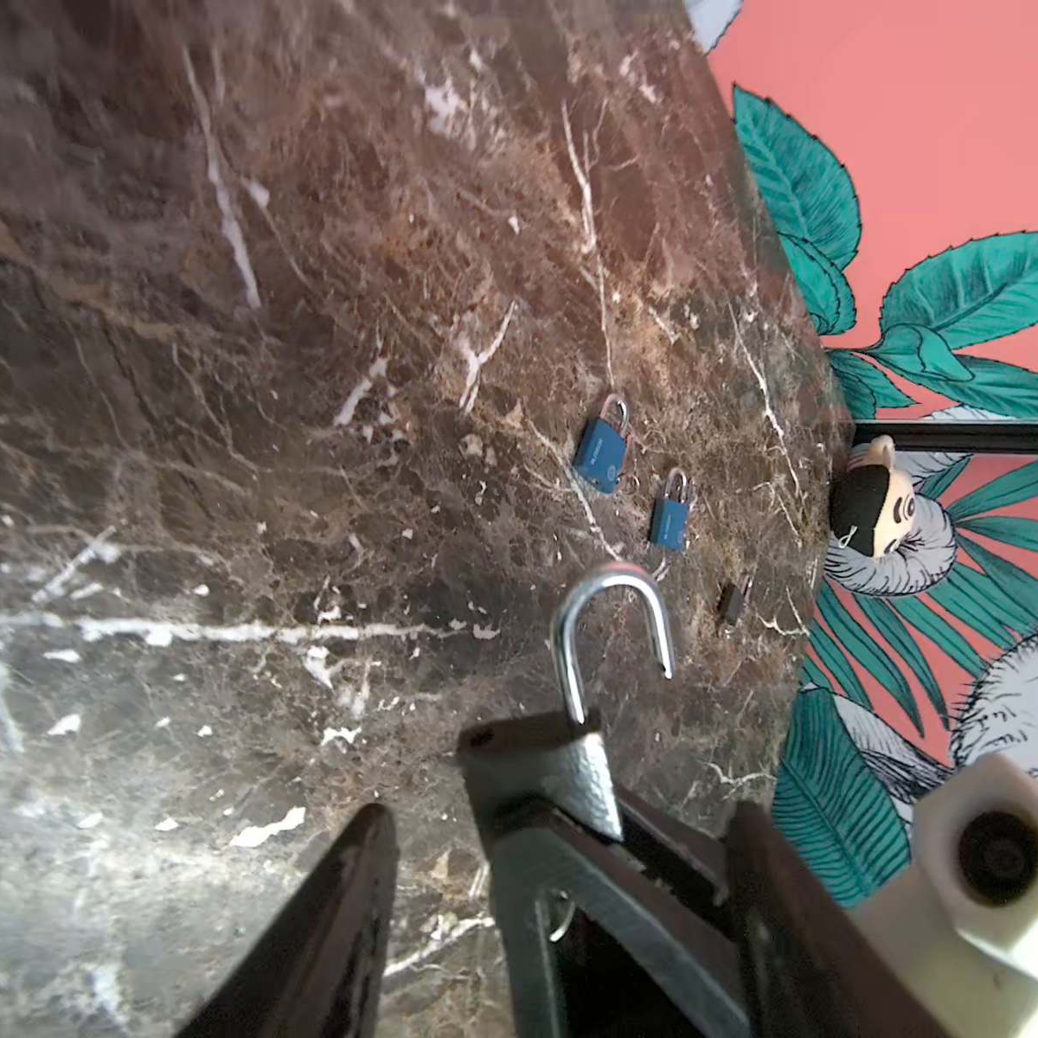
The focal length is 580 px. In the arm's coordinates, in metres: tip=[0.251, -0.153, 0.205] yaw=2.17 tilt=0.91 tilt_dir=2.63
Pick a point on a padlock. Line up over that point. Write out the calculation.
Padlock: at (544, 764)
Going straight down, the gripper lands at: (160, 609)
Gap right in the picture ≈ 0.020 m
Gap up in the picture ≈ -0.004 m
Picture right, in the arm's axes = (cos(yaw), sin(yaw)) = (cos(2.17), sin(2.17)) = (-0.564, 0.826)
Picture up, in the arm's axes = (-sin(yaw), cos(yaw)) = (-0.826, -0.564)
Move = gap right × picture right + gap up × picture up = 0.020 × (-0.564, 0.826) + (-0.004) × (-0.826, -0.564) = (-0.008, 0.019) m
Target = tip + move = (0.251, -0.153) + (-0.008, 0.019) = (0.243, -0.134) m
Length of the move = √((-0.008)² + 0.019²) = 0.021 m
Lined up before the move (within 0.02 m)? 0.021 ≥ 0.02, so no
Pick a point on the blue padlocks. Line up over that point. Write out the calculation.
Blue padlocks: at (602, 455)
Going straight down, the gripper lands at: (160, 609)
Gap right in the picture ≈ 0.249 m
Gap up in the picture ≈ 0.048 m
Picture right, in the arm's axes = (cos(yaw), sin(yaw)) = (cos(2.17), sin(2.17)) = (-0.564, 0.826)
Picture up, in the arm's axes = (-sin(yaw), cos(yaw)) = (-0.826, -0.564)
Move = gap right × picture right + gap up × picture up = 0.249 × (-0.564, 0.826) + 0.048 × (-0.826, -0.564) = (-0.180, 0.179) m
Target = tip + move = (0.251, -0.153) + (-0.180, 0.179) = (0.071, 0.026) m
Length of the move = √((-0.180)² + 0.179²) = 0.254 m
Lined up before the move (within 0.02 m)? 0.254 ≥ 0.02, so no
